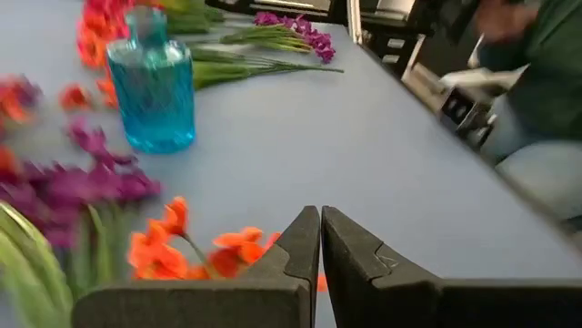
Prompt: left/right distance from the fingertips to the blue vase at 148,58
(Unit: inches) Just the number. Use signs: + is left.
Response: 4.7

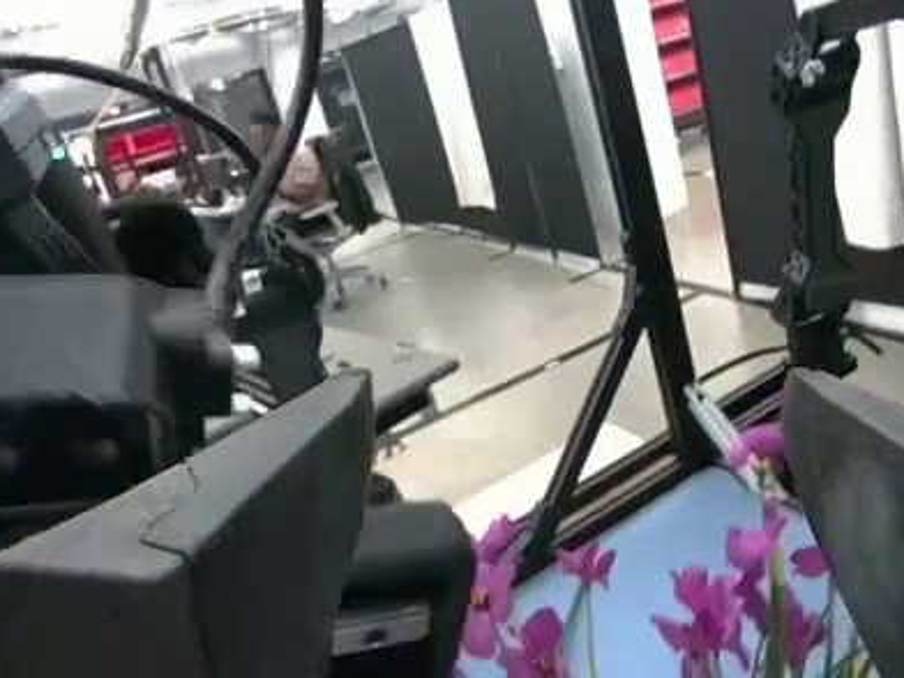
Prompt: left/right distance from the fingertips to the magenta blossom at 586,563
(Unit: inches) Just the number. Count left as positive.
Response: -1.0

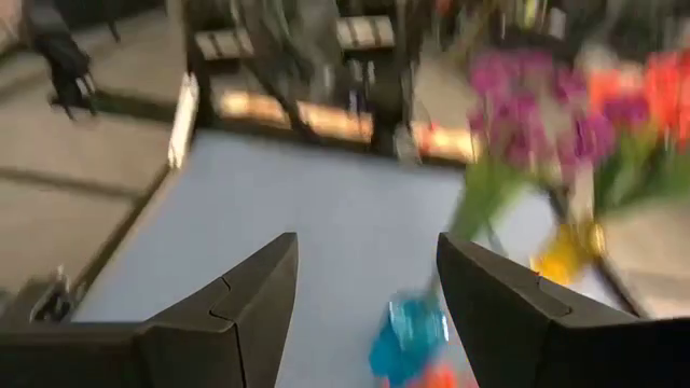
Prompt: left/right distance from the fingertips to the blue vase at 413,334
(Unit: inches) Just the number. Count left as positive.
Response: -2.1

